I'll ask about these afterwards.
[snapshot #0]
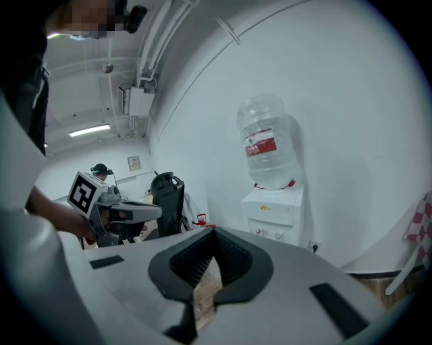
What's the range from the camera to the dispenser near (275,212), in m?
Around 0.388 m.

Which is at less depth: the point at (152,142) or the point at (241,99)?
Should be the point at (241,99).

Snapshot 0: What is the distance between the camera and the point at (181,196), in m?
The camera is 0.968 m from the point at (181,196).

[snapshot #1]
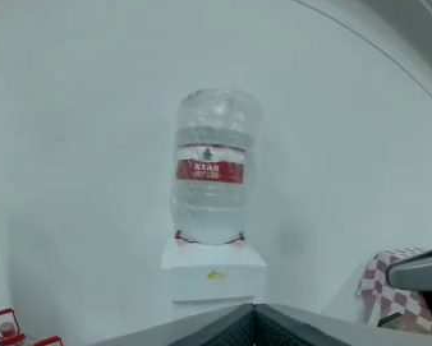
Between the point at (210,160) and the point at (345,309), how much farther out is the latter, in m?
Roughly 0.318 m farther from the camera.

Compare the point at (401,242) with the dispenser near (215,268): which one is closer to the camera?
The dispenser near (215,268), by the look of it.

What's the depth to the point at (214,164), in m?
I'd estimate 0.510 m.

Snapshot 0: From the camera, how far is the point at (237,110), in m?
I'd estimate 0.708 m.

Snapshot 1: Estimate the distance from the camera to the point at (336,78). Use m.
0.877 m from the camera.

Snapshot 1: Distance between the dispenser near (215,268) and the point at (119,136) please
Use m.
Around 0.571 m.

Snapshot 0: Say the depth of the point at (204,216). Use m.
Roughly 1.132 m from the viewpoint.

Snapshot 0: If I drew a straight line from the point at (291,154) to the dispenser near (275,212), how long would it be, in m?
Around 0.266 m.

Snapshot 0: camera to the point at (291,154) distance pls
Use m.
Roughly 0.402 m.

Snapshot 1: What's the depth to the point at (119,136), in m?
Approximately 0.700 m.

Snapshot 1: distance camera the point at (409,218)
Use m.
Roughly 0.949 m.

